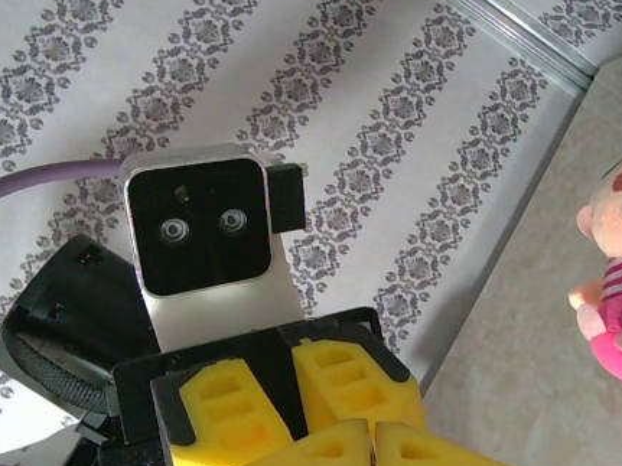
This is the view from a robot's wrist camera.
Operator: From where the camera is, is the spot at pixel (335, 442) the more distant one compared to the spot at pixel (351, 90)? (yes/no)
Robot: no
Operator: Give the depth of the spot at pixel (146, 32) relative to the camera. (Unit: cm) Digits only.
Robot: 73.7
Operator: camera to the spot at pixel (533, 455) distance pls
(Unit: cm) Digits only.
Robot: 46.0
